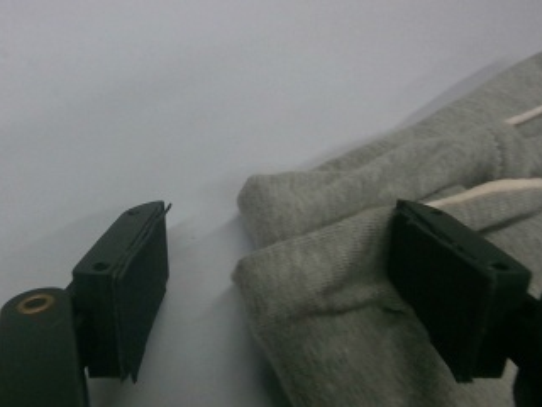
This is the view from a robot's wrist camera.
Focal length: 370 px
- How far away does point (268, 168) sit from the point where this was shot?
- approx. 132 mm
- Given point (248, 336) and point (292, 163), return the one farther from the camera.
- point (292, 163)
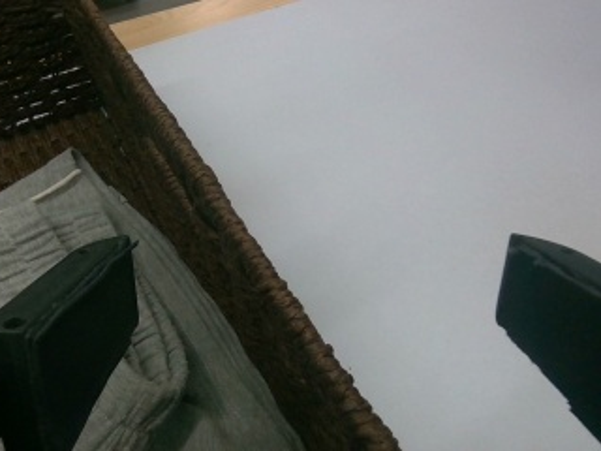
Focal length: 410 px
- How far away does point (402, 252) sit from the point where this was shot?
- approx. 262 mm
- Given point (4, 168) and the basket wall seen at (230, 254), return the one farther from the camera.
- point (4, 168)
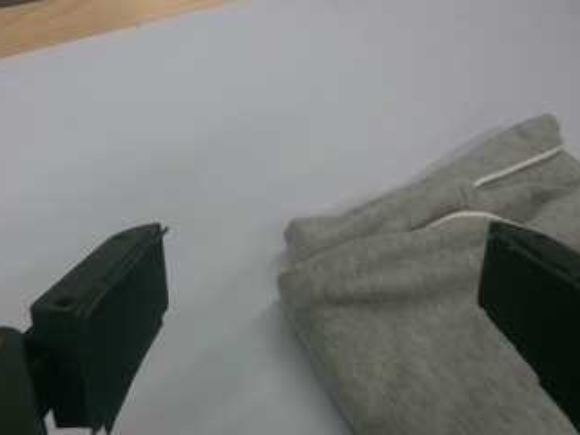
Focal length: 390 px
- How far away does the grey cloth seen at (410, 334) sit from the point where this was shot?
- approx. 155 mm
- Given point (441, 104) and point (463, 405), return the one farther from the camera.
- point (441, 104)
